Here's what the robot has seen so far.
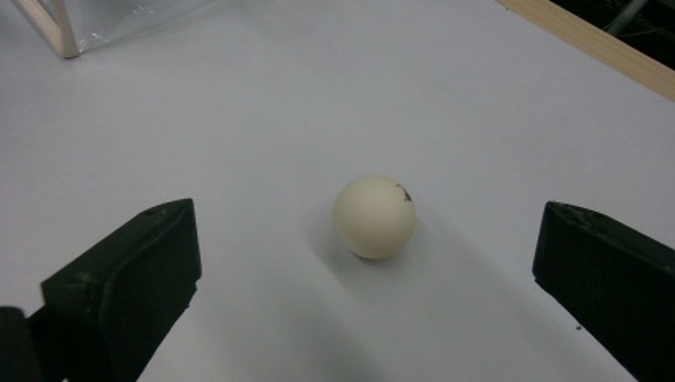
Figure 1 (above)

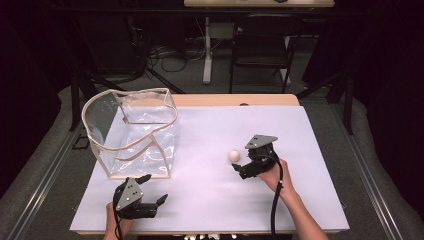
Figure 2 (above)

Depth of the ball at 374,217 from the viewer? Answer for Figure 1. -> 15.4cm
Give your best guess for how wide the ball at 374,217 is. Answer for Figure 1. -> 3.8cm
